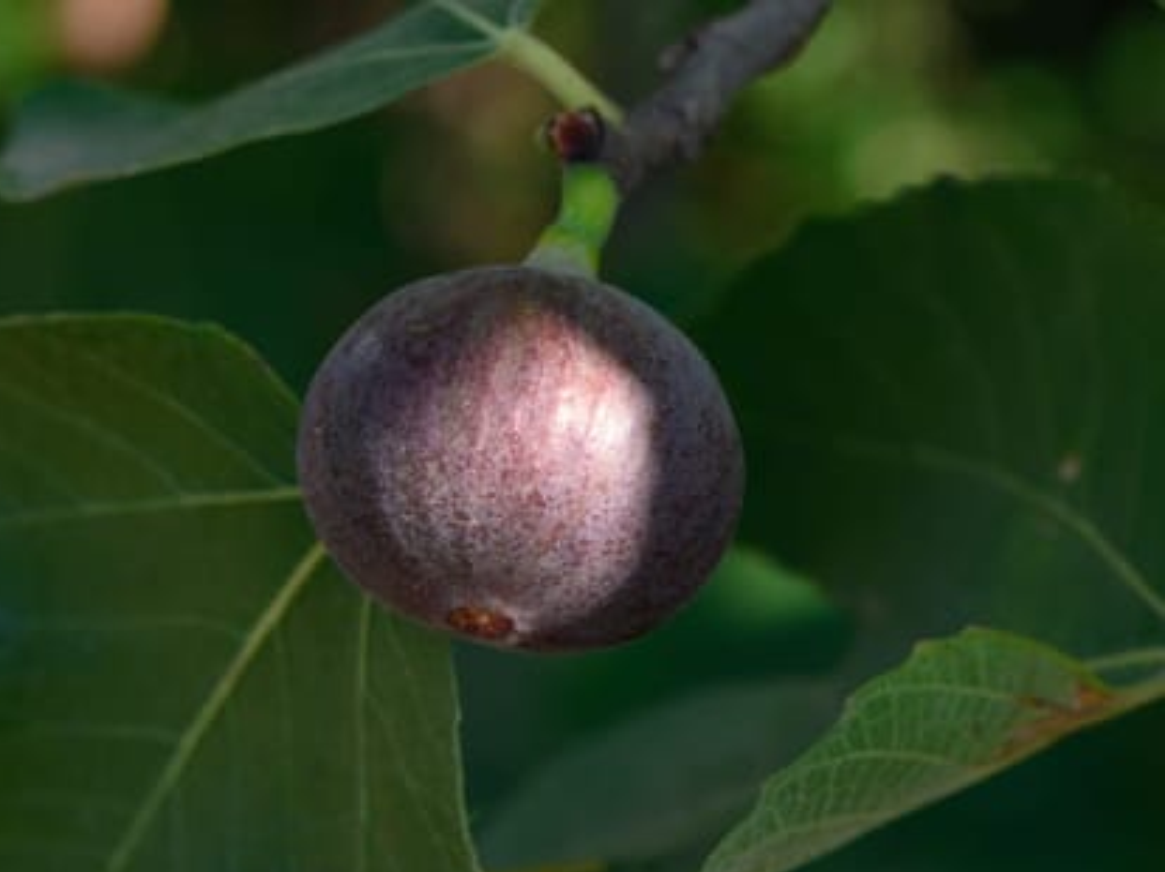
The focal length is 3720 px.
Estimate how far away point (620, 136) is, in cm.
42.1
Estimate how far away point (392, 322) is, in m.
0.38
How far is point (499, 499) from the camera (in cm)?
37.2
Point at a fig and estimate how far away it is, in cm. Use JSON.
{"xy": [519, 457], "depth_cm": 37.1}
